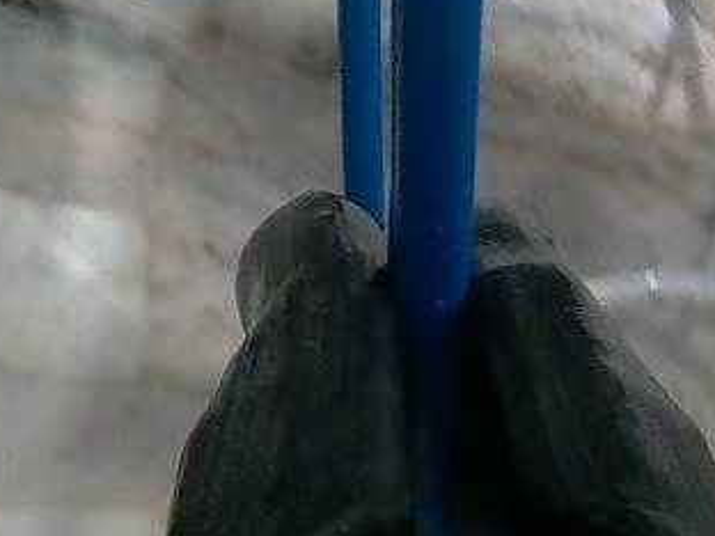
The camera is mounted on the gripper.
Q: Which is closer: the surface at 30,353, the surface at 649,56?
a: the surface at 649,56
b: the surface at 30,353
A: b
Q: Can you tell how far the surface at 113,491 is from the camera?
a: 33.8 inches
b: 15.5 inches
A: a
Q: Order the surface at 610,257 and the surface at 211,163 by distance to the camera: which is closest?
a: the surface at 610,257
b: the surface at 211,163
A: b
